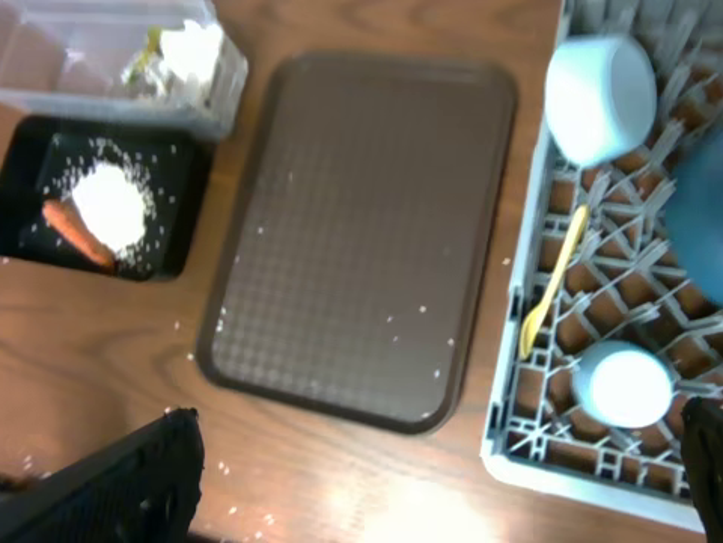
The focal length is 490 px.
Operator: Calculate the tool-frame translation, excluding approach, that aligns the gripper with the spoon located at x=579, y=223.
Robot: To line the gripper up with the spoon located at x=579, y=223 in its own frame, it should move 13.8 cm to the right and 8.4 cm down.
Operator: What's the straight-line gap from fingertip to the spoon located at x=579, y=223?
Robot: Around 40.7 cm, I'd say.
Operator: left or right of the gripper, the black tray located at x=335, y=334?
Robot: Pretty sure it's left.
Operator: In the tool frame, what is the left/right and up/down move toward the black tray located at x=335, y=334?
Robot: The gripper should go 10.7 cm to the left and 21.0 cm down.
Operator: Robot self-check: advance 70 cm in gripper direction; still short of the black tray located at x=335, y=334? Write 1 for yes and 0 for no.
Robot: 0
